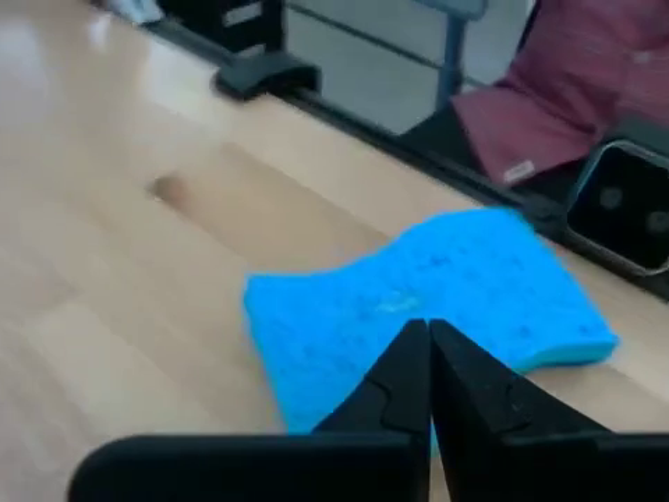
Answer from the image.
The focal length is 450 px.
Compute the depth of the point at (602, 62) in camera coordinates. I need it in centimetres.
roughly 41.7 cm
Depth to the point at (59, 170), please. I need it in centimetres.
roughly 20.1 cm
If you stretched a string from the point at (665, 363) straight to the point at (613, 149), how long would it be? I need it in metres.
roughly 0.076 m
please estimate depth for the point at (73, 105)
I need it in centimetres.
roughly 23.5 cm
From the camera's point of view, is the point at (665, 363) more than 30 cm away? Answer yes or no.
no
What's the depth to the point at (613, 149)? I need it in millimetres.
roughly 147 mm
